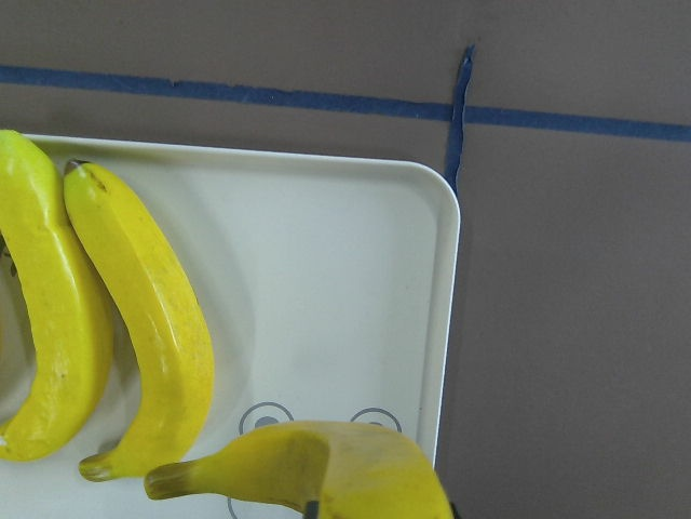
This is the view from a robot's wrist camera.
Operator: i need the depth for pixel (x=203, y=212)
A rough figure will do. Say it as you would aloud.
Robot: thirty centimetres
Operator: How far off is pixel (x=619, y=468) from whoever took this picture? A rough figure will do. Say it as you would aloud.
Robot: thirty-four centimetres
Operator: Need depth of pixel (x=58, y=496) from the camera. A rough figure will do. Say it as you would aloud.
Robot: thirty-two centimetres
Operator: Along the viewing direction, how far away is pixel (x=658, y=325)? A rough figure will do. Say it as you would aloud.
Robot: thirty-two centimetres
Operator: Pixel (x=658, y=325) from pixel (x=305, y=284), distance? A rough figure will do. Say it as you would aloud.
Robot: twenty-three centimetres
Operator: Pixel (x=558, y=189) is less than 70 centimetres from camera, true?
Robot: yes
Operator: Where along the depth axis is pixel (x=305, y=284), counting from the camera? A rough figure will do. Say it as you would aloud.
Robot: thirty centimetres
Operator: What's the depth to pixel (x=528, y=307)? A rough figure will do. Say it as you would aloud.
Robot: thirty-two centimetres
